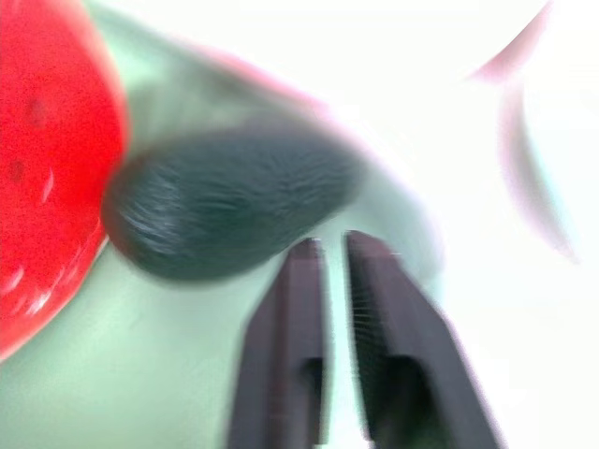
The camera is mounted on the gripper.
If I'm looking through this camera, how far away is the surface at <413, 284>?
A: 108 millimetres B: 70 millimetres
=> B: 70 millimetres
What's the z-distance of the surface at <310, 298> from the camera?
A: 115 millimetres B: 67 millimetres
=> B: 67 millimetres
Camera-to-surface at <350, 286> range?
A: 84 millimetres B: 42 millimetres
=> A: 84 millimetres
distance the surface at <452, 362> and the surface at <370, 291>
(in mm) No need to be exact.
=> 19 millimetres
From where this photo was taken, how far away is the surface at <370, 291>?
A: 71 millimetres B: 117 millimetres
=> A: 71 millimetres
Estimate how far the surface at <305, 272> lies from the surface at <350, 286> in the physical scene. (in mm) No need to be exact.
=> 16 millimetres
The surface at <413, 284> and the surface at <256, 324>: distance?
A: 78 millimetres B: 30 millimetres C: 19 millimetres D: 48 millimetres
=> B: 30 millimetres
